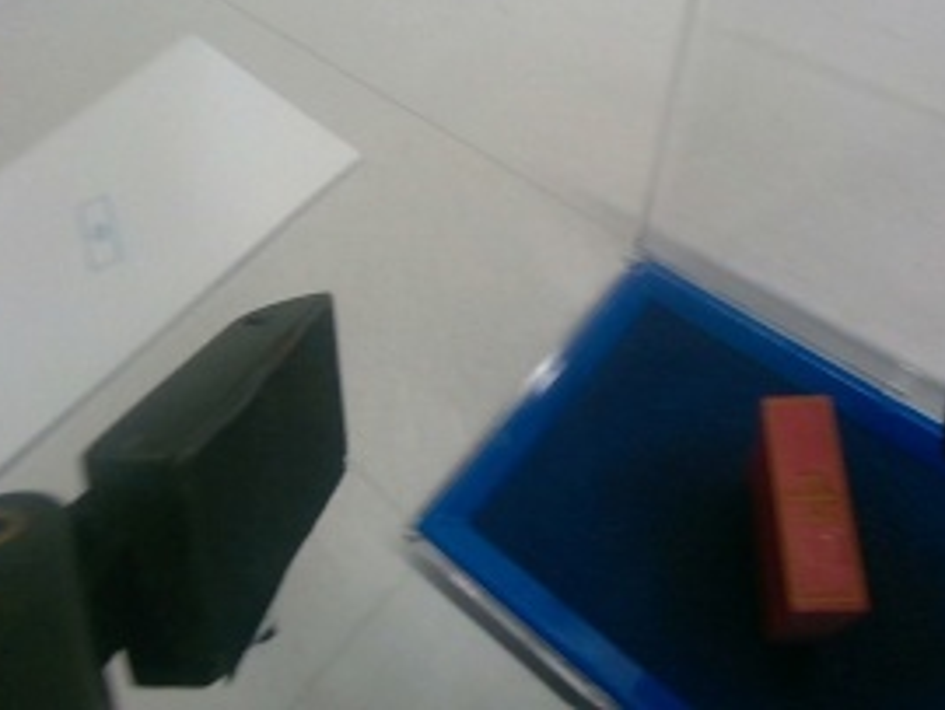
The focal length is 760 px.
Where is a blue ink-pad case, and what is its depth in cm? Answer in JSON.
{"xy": [624, 568], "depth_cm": 15.1}
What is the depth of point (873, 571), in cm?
14.5
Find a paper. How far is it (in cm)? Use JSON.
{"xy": [61, 274], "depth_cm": 23.3}
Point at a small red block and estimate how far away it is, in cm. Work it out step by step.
Location: (806, 515)
Opposite edges: (797, 397), (818, 634)
Size in the image = √((818 - 797)² + (634 - 397)²) = 238 px
Actual size ≈ 3.9 cm
Distance from the camera = focal length × actual size / size in the image = 760 × 3.9 / 238 = 12.5 cm
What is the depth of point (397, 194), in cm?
23.0
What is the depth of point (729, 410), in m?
0.165
